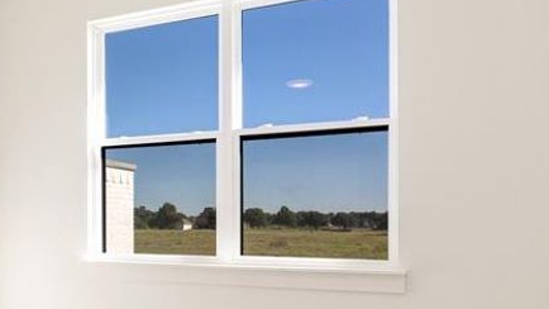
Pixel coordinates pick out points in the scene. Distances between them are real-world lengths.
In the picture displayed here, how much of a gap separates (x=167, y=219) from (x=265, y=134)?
31.1 inches

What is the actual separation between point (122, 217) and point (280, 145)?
1.12 metres

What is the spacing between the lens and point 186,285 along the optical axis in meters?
3.78

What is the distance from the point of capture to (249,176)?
12.6 ft

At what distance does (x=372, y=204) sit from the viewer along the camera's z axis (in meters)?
3.61

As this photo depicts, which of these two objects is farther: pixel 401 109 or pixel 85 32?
pixel 85 32

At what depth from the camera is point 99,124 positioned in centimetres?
419

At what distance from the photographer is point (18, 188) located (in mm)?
4199

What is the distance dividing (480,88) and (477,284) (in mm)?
905

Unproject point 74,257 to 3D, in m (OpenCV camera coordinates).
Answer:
(-1.27, 0.65, 4.03)

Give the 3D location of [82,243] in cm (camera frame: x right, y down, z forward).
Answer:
(-121, 56, 402)

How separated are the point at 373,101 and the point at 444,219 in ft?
2.30

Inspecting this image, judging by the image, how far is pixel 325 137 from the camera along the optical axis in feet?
12.2

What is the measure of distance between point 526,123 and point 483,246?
1.89 ft

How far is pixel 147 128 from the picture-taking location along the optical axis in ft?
13.5

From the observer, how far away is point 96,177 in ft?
13.6

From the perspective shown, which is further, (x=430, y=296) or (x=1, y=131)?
(x=1, y=131)

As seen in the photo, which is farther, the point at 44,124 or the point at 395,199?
the point at 44,124

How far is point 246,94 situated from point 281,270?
1.04 meters

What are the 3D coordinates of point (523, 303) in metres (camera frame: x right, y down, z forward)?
(1.07, 0.68, 3.25)

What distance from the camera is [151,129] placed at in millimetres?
4097
